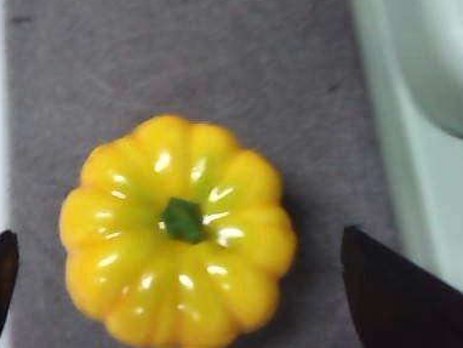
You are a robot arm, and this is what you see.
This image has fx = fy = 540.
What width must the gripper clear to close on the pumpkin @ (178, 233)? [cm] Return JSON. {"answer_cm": 6.8}
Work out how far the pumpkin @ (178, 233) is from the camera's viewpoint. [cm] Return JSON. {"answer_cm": 15.7}
